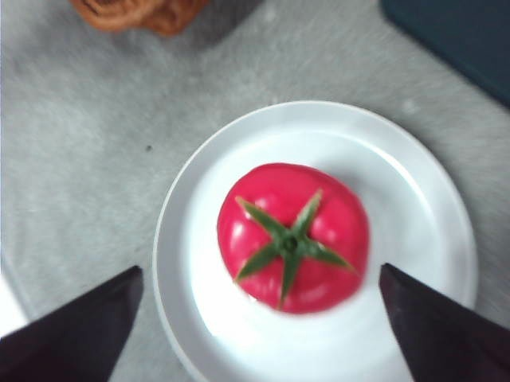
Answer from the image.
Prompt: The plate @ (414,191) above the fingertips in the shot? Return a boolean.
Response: true

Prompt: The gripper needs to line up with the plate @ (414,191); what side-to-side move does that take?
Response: right 88 mm

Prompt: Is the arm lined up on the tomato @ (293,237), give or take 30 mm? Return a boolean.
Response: true

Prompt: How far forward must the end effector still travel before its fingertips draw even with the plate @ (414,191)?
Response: about 90 mm

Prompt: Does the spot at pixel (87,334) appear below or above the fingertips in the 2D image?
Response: below

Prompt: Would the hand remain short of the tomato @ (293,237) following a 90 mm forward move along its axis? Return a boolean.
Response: false

